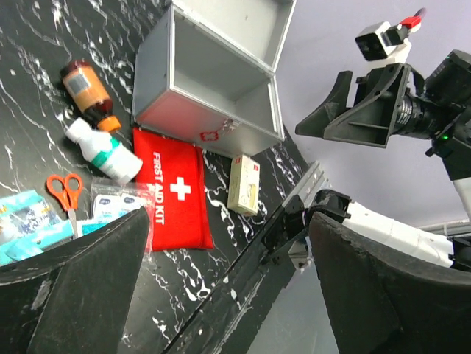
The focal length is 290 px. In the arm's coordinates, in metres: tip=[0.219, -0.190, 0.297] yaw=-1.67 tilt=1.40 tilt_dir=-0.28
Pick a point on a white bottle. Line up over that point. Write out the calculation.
White bottle: pixel (101, 150)
Where the gripper would land: (56, 270)
Error right in the picture ≈ 0.005 m
Error up in the picture ≈ 0.145 m
Picture right, in the arm's axes = (cos(yaw), sin(yaw)) = (cos(-1.67), sin(-1.67)) = (-0.099, -0.995)
Picture up, in the arm's axes = (-sin(yaw), cos(yaw)) = (0.995, -0.099)
Move = error right × picture right + error up × picture up = 0.005 × (-0.099, -0.995) + 0.145 × (0.995, -0.099) = (0.144, -0.019) m
Target = tip + move = (0.219, -0.190) + (0.144, -0.019) = (0.363, -0.209) m
Length of the move = √(0.144² + (-0.019)²) = 0.145 m
Lined up before moving (within 0.02 m)? 0.145 ≥ 0.02, so no
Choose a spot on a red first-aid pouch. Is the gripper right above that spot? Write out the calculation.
Red first-aid pouch: pixel (174, 164)
Where the gripper would land: (56, 270)
Error right in the picture ≈ 0.122 m
Error up in the picture ≈ 0.177 m
Picture right, in the arm's axes = (cos(yaw), sin(yaw)) = (cos(-1.67), sin(-1.67)) = (-0.099, -0.995)
Picture up, in the arm's axes = (-sin(yaw), cos(yaw)) = (0.995, -0.099)
Move = error right × picture right + error up × picture up = 0.122 × (-0.099, -0.995) + 0.177 × (0.995, -0.099) = (0.164, -0.139) m
Target = tip + move = (0.219, -0.190) + (0.164, -0.139) = (0.383, -0.329) m
Length of the move = √(0.164² + (-0.139)²) = 0.215 m
Lined up (within 0.02 m)? 0.215 ≥ 0.02, so no
